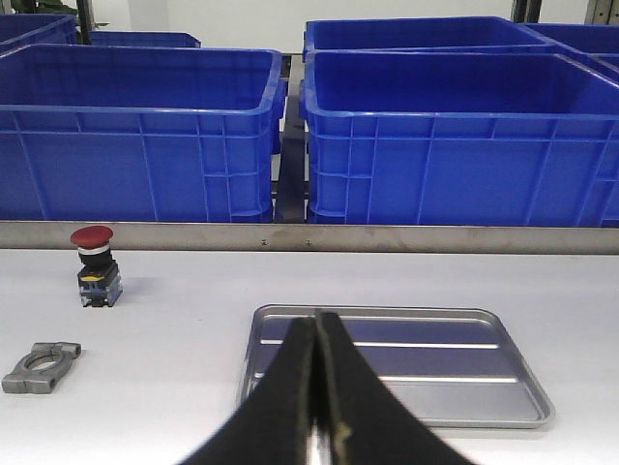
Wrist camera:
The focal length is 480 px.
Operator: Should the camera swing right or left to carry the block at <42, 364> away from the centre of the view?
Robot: Right.
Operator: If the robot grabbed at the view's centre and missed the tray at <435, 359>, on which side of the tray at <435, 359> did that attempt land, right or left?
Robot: Left.
